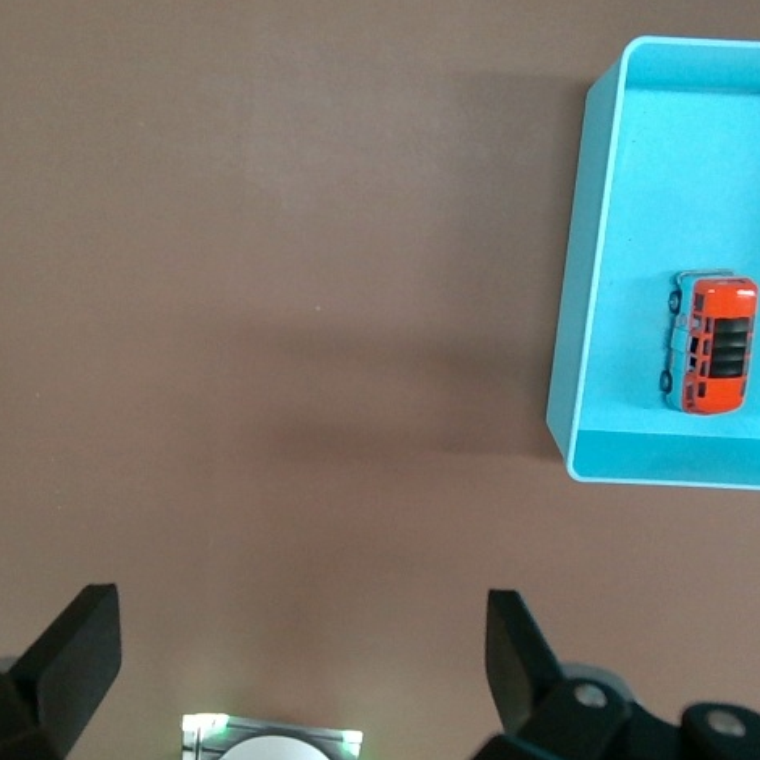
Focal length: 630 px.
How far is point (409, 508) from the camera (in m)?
0.61
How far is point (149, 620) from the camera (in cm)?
65.6
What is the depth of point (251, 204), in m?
0.55
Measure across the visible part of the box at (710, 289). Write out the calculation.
Actual size ~ 32.3 cm
Endpoints: (703, 486), (719, 41)
Size in pixels = sqrt((719 - 703)**2 + (486 - 41)**2) = 445 px
